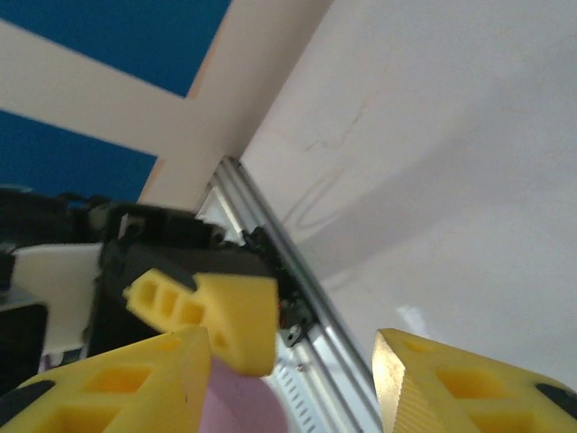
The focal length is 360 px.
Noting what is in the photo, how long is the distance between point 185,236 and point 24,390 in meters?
0.121

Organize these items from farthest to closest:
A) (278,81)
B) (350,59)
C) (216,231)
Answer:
1. (278,81)
2. (350,59)
3. (216,231)

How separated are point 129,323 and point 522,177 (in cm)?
34.5

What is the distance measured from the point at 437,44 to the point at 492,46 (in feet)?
0.218

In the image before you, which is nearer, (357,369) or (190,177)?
(357,369)

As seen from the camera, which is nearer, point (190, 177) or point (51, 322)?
point (51, 322)

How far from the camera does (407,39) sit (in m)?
0.452

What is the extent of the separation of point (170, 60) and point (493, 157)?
49.5cm

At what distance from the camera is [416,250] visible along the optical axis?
0.392 m

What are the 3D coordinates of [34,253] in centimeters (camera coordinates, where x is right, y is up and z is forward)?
(-10.6, -1.5, 14.8)

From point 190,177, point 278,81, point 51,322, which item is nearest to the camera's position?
point 51,322

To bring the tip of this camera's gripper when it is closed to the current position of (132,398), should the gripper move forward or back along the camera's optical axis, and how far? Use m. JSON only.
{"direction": "back", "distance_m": 0.035}

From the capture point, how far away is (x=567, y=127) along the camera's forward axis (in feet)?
1.008

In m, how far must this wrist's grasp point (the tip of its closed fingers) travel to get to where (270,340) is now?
0.028

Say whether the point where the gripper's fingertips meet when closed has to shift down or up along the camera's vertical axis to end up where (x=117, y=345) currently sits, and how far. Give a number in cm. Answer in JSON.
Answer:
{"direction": "down", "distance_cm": 2.6}

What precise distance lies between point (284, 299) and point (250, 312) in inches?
15.98

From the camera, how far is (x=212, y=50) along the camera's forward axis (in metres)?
0.593

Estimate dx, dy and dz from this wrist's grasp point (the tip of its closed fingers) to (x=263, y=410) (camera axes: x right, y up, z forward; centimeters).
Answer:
(-0.8, -2.3, 1.0)

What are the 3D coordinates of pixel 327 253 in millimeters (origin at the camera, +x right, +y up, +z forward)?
(56, -51, 485)

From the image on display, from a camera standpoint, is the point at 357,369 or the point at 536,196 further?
the point at 357,369

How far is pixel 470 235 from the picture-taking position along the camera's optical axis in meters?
0.351

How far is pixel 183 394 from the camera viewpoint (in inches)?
2.86

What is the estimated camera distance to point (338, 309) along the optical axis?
0.455 m

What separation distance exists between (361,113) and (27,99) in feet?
1.607

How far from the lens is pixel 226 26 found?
0.580 m

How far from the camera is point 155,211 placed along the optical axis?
0.170 m

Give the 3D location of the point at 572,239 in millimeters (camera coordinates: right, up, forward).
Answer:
(237, -19, 291)
